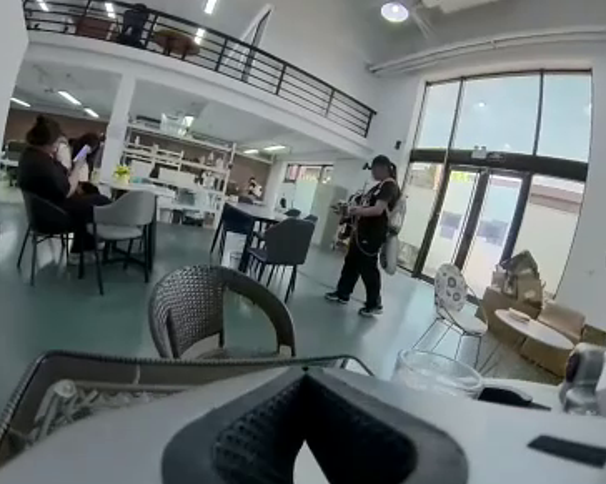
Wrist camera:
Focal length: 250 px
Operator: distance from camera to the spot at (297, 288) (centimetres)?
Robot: about 265.5 cm
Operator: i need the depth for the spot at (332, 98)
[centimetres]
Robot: about 483.7 cm
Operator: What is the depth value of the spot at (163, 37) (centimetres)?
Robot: about 315.2 cm
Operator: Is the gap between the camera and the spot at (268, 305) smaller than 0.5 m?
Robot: no
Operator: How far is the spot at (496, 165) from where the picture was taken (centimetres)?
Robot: about 355.5 cm
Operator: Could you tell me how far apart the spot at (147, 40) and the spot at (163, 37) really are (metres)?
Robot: about 0.286 m
